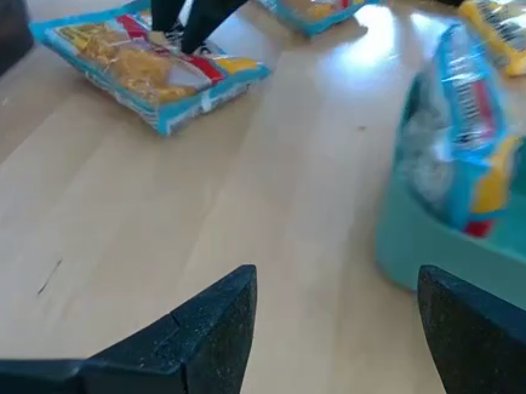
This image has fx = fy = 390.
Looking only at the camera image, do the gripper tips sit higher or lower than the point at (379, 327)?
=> higher
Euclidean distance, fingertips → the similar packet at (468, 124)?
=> 11.5 cm
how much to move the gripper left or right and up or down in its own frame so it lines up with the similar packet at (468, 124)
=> 6.8 cm to the right, then 3.1 cm up
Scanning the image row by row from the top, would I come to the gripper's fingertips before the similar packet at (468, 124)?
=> no
